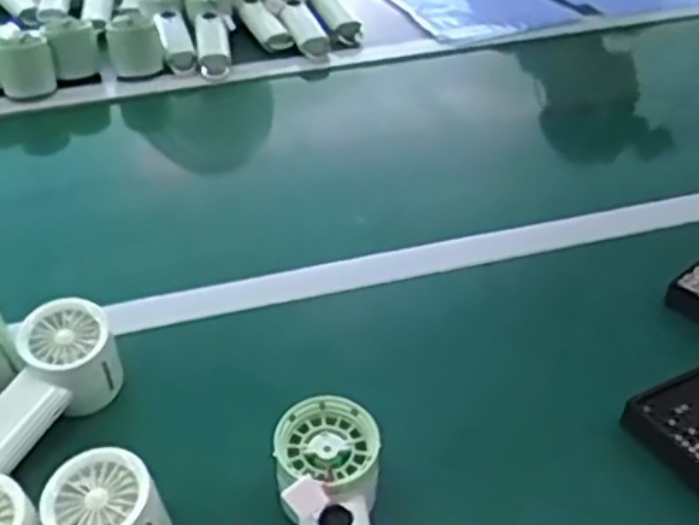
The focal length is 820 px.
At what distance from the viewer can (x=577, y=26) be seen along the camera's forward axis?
1229 millimetres

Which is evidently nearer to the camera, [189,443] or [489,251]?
[189,443]

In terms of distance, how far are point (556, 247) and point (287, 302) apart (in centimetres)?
25.5

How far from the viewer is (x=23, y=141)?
3.645ft

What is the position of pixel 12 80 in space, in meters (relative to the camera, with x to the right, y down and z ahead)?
(-0.426, -0.229, 1.033)

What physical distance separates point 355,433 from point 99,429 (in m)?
0.226

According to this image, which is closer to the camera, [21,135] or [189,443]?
[189,443]

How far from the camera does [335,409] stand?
0.518m

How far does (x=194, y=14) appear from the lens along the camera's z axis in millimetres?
1167

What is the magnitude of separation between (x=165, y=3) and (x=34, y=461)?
76.6cm

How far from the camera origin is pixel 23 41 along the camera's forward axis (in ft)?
3.422

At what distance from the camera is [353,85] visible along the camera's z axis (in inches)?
47.78

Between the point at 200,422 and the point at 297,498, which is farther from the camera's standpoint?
the point at 200,422

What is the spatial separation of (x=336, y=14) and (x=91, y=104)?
39.0cm

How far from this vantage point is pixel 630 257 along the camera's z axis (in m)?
0.750

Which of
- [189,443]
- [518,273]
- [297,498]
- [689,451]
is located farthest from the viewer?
[518,273]

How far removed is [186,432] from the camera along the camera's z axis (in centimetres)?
64.8

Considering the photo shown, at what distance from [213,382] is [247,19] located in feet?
2.306

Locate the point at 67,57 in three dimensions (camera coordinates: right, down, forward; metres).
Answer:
(-0.370, -0.268, 1.079)

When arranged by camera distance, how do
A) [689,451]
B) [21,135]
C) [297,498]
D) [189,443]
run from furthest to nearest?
1. [21,135]
2. [189,443]
3. [689,451]
4. [297,498]

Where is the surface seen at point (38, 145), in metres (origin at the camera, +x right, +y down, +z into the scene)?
(-0.425, -0.160, 1.118)

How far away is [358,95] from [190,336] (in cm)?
68.6

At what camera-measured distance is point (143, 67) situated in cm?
107.4
